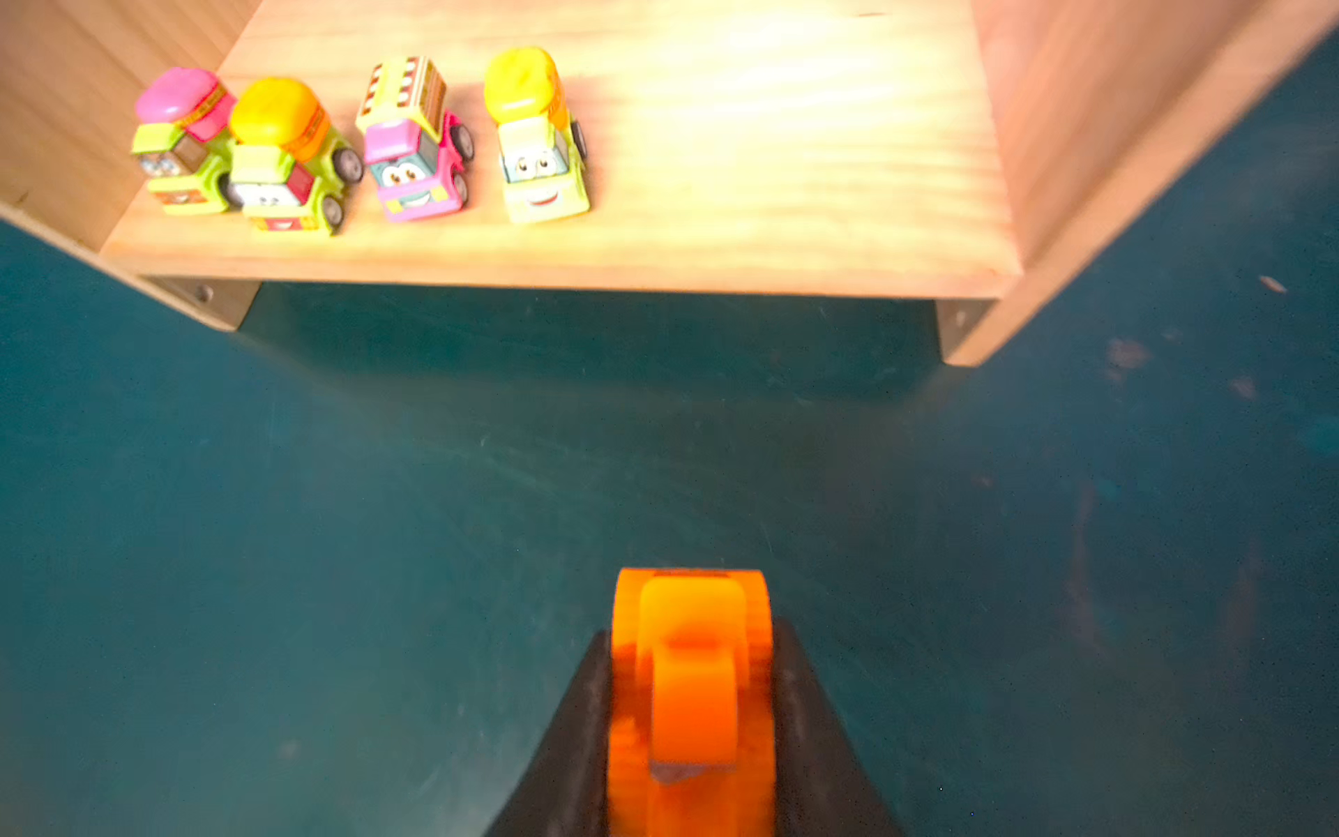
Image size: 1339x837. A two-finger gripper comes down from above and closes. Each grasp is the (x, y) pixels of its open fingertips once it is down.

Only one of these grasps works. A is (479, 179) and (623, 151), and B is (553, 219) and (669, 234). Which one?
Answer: A

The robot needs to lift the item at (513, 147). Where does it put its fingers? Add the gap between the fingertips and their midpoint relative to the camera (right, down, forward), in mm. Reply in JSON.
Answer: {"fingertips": [[491, 173], [612, 156]], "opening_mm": 49, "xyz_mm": [-48, -81, 184]}

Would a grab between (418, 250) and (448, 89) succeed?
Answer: Yes

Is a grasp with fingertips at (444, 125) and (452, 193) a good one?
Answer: No

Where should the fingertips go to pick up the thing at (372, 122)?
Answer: [[365, 239], [469, 94]]

